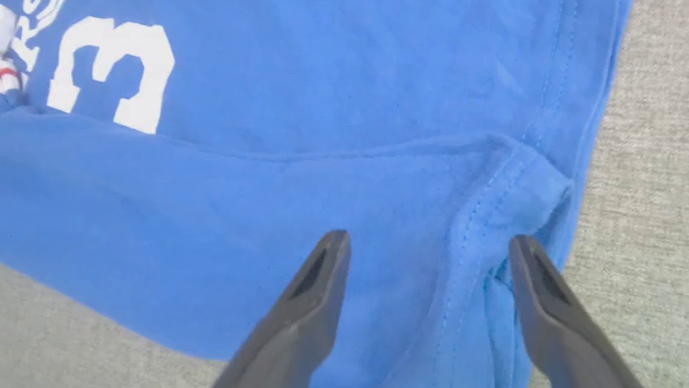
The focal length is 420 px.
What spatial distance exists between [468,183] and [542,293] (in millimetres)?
52

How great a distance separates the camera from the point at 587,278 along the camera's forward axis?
0.366ft

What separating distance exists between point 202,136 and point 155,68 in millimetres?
47

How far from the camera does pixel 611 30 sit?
118 mm

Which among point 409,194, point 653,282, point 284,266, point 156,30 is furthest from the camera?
point 156,30

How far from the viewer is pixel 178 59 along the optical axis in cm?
20.4

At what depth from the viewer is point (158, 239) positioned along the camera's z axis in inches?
7.44

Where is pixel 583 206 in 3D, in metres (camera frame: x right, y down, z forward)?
(0.071, 0.004, 0.115)

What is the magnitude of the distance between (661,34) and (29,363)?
32.0 centimetres

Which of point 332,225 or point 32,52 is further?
point 32,52

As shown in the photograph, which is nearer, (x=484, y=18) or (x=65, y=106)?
(x=484, y=18)

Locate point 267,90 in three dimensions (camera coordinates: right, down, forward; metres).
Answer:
(-0.030, -0.042, 0.177)

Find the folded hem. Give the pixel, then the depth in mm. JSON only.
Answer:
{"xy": [499, 223], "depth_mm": 116}

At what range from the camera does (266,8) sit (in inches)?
7.30

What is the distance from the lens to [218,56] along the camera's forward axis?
193 millimetres

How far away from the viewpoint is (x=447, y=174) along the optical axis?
0.131m

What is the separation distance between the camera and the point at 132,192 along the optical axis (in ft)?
0.633

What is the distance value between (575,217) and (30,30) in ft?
1.009
